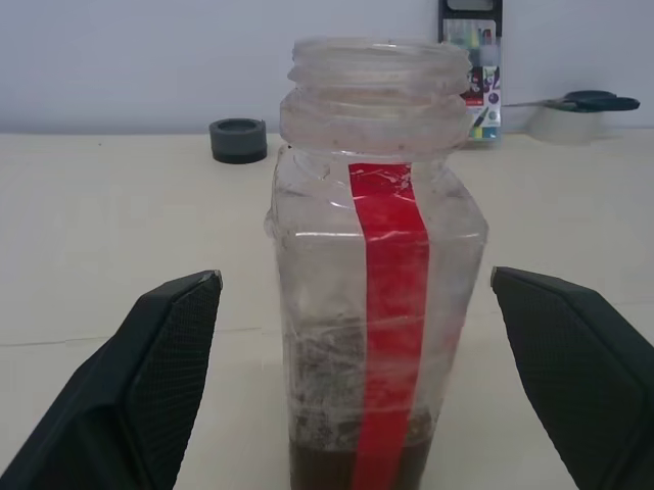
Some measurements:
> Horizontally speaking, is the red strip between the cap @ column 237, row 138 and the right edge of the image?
yes
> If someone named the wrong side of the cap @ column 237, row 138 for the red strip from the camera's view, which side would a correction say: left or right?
right
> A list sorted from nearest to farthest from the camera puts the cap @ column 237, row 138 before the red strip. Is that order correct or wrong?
wrong
